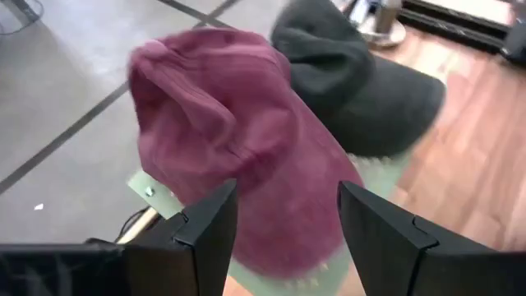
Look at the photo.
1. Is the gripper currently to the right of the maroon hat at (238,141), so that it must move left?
yes
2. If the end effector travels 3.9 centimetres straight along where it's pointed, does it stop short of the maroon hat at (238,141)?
yes
